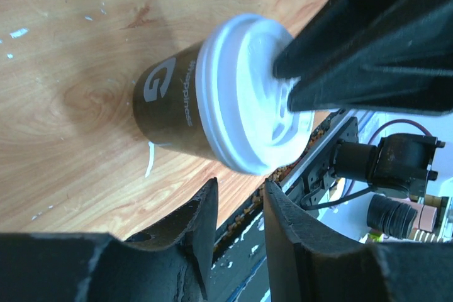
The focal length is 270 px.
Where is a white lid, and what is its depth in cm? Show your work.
Pixel: (257, 133)
Endpoints: (229, 20), (272, 170)
Apparent span = sqrt((272 - 229)^2 + (170 - 20)^2) = 156 px
Physical span ≈ 7.6 cm
Distance from the camera = focal length * physical span / apparent span = 270 * 7.6 / 156 = 13.2 cm
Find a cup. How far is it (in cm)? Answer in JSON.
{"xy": [211, 113], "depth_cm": 12.1}
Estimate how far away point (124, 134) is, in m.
0.20
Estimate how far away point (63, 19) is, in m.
0.16
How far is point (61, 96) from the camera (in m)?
0.16
